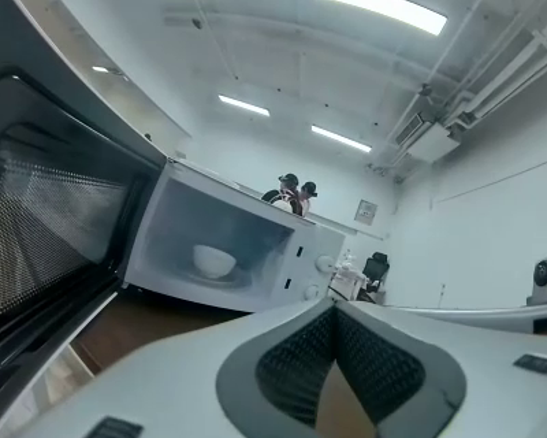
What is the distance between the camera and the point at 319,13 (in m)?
1.805

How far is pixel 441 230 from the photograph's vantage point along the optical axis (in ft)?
7.229

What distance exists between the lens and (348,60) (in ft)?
7.105

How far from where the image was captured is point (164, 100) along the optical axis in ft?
13.130

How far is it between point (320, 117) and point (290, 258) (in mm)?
4130

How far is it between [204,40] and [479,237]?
5157 millimetres

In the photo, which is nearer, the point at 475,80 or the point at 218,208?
the point at 218,208

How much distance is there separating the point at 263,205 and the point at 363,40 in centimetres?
280.4

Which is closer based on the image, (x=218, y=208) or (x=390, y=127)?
(x=218, y=208)

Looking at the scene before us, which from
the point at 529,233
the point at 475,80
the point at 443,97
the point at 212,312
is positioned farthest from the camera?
the point at 443,97

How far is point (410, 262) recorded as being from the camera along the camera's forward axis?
277.4 centimetres

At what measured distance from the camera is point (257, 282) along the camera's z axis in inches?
20.52

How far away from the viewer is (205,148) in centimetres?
512.3

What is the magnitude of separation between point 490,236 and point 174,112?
19.423 feet

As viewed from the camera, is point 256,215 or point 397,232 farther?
point 397,232

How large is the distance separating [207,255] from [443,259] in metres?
2.703

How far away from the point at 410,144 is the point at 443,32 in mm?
1695

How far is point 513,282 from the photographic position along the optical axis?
0.903 metres

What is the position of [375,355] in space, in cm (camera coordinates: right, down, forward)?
(3.6, 5.6, 6.8)

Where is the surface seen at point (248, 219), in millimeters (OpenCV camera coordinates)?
(-54, 2, 459)

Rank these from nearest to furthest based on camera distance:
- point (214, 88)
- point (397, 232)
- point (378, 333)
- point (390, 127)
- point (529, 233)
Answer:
1. point (378, 333)
2. point (529, 233)
3. point (390, 127)
4. point (397, 232)
5. point (214, 88)

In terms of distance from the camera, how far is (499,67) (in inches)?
36.62

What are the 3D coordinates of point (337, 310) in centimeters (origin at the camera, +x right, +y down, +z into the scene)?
(3.0, 4.7, 9.8)
